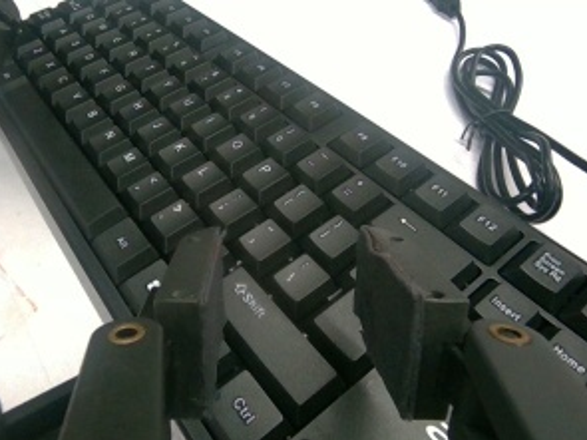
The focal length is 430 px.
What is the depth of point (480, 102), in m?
0.201
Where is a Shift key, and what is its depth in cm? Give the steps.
Pixel: (297, 377)
Opposite edges: (249, 365), (293, 325)
Span in the image = sqrt((293 - 249)^2 + (365 - 325)^2) = 59 px
Real span: about 1.7 cm
Distance from the camera = focal length * real span / span in the image = 430 * 1.7 / 59 = 12.4 cm
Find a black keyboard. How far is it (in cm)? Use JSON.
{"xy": [174, 136], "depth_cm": 18.4}
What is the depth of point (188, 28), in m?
0.236
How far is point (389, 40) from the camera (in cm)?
25.6
